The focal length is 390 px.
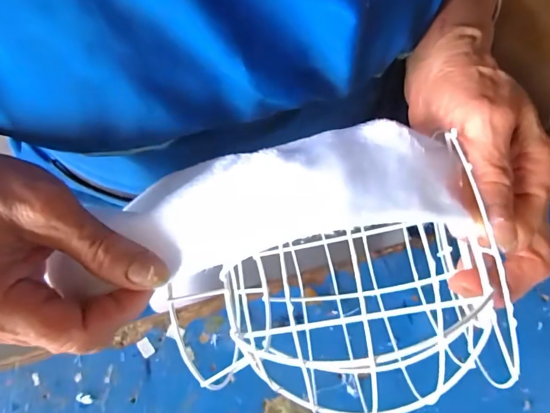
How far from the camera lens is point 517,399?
265 mm

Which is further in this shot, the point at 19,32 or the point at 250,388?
the point at 250,388

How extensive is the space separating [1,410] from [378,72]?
0.33 metres

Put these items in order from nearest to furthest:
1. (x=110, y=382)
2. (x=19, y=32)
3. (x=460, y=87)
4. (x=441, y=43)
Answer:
(x=19, y=32) < (x=460, y=87) < (x=441, y=43) < (x=110, y=382)

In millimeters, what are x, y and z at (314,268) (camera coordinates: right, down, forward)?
(29, 45, 287)

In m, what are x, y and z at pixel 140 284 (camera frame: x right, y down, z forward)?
(-0.059, 0.034, 0.174)

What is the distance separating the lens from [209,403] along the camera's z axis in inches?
10.27

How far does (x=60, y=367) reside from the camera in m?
0.27

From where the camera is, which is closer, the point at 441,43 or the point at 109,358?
the point at 441,43

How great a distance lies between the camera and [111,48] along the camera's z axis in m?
0.17

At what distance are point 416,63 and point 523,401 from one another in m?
0.23

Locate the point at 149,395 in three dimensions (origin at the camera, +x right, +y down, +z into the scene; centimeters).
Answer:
(-8.4, 12.6, 26.4)

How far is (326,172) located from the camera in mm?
164

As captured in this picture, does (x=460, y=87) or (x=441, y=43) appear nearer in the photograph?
(x=460, y=87)

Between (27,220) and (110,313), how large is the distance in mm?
51

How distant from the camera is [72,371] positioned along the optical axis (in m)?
0.27

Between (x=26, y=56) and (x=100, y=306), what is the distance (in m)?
0.11

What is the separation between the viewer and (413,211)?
5.99 inches

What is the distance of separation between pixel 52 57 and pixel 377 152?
143mm

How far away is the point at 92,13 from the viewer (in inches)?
6.09

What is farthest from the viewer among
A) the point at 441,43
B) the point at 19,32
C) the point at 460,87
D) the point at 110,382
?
the point at 110,382

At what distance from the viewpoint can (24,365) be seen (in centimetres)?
26.9

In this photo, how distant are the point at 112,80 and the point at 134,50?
0.02m
